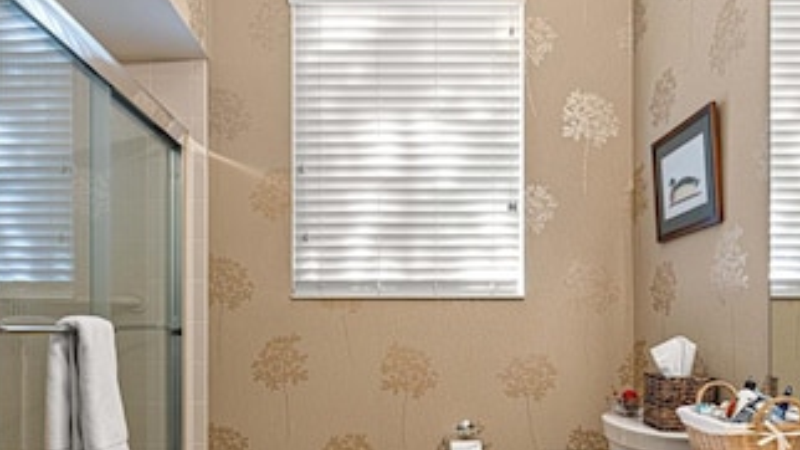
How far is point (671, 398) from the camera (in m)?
2.184
